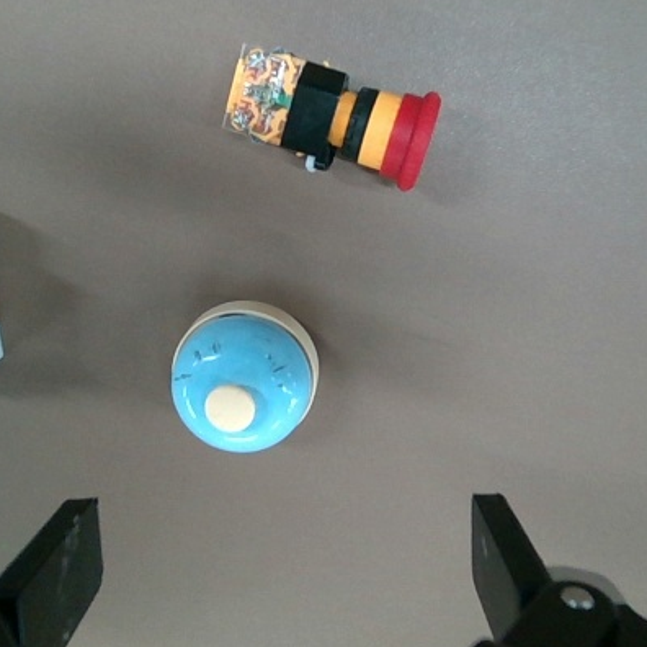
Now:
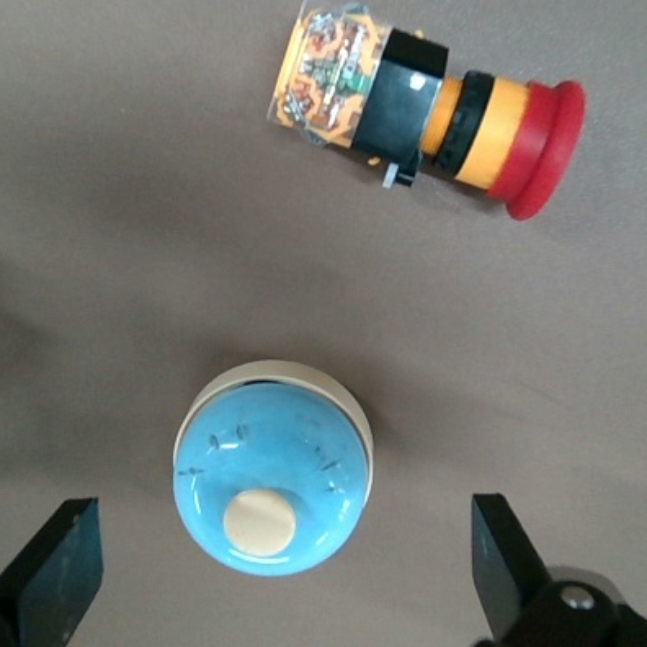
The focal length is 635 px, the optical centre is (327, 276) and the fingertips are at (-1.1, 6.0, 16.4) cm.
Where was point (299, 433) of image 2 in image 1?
[256, 347]
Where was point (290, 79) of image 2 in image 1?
[236, 100]
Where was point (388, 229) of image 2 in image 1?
[317, 200]
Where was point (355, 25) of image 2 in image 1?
[279, 61]
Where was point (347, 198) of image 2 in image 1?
[286, 178]
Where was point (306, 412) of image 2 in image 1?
[261, 333]
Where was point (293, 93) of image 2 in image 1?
[239, 110]
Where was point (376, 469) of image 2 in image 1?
[321, 378]
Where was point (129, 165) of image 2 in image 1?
[131, 162]
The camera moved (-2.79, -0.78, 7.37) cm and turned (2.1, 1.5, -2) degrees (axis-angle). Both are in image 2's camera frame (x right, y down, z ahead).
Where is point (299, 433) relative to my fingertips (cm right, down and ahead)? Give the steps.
Same point in image 1: (256, 347)
Lens distortion: small
With the camera's turn undone = (256, 347) rotated by (-2.1, -1.5, 2) degrees = (236, 368)
Parallax in y = 368 − 433 = -65 px
Pixels from centre = 368 − 276 = 92 px
Depth = (focal length × move down − pixels from centre × move ahead) / parallax = (635 × (-0.78) − 92 × 7.37) / (-65) = (-495.3 − 678.04) / (-65) = -1173.34 / (-65) = 18.1 cm
Right of the camera = (x − centre x) × depth / focal length = (299 − 327) × 18.1 / 635 = -0.8 cm
Down from the camera = (y − centre y) × depth / focal length = (433 − 276) × 18.1 / 635 = 4.5 cm
Offset = (right, down, depth) − fingertips = (-0.8, 4.5, 18.1) − (-1.1, 6.0, 16.4) = (0.3, -1.5, 1.7) cm
If I closed now, would that point be between the fingertips? no
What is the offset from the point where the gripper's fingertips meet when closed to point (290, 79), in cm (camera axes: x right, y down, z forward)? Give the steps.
Same point in image 1: (236, 100)
Lens distortion: small
With the camera's turn undone = (236, 100) rotated by (-2.1, -1.5, 2) degrees = (226, 121)
Parallax in x = 226 − 290 = -64 px
Pixels from centre = 226 − 327 = -101 px
Depth = (focal length × move right − pixels from centre × move ahead) / parallax = (635 × (-2.79) − (-101) × 7.37) / (-64) = (-1771.65 − (-744.37)) / (-64) = -1027.28 / (-64) = 16.1 cm
Right of the camera = (x − centre x) × depth / focal length = (290 − 327) × 16.1 / 635 = -0.9 cm
Down from the camera = (y − centre y) × depth / focal length = (79 − 276) × 16.1 / 635 = -5.0 cm
Offset = (right, down, depth) − fingertips = (-0.9, -5.0, 16.1) − (-1.1, 6.0, 16.4) = (0.2, -11.0, -0.3) cm
If I closed now, would that point be between the fingertips? no
